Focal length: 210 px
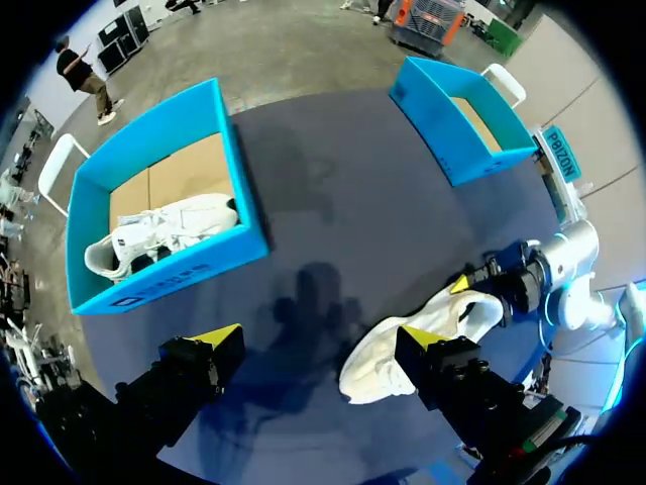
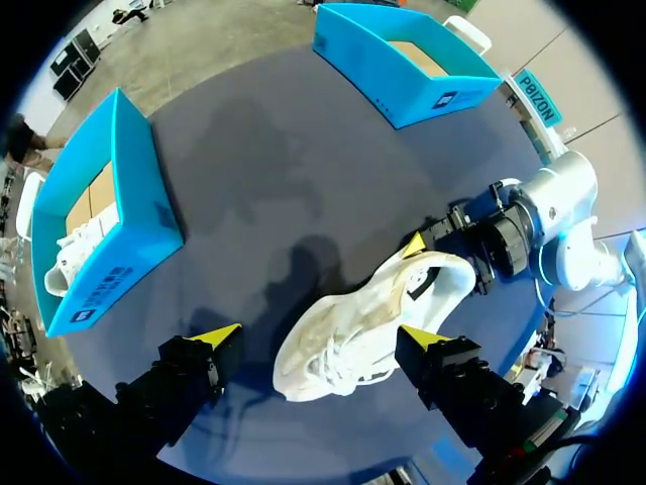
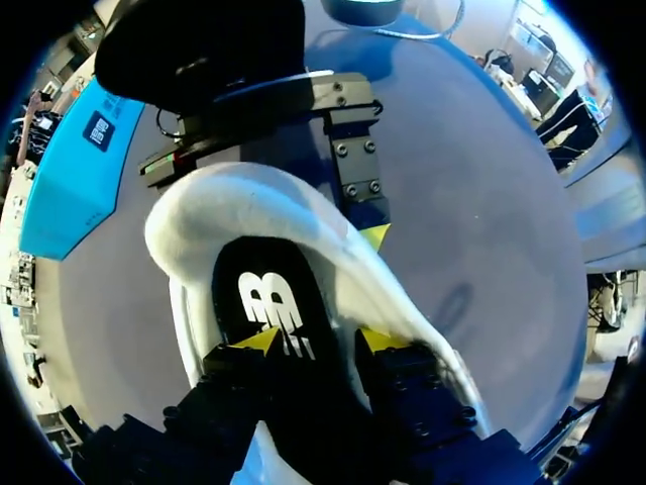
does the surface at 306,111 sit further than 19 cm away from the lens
nope
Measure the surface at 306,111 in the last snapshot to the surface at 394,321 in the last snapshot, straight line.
around 10.0 cm
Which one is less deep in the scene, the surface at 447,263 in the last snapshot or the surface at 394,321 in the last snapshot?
the surface at 394,321 in the last snapshot
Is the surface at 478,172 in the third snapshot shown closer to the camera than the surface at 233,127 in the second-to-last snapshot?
yep
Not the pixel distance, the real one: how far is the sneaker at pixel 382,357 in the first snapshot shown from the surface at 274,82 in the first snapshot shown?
around 197.1 cm
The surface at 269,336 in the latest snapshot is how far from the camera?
around 9.8 cm
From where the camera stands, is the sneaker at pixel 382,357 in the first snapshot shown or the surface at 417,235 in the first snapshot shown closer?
the sneaker at pixel 382,357 in the first snapshot shown
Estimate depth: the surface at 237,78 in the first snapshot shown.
around 138.4 cm
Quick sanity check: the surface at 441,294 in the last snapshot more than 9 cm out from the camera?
yep
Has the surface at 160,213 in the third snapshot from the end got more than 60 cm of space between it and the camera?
nope
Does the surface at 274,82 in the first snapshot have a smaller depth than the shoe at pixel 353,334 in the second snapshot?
nope
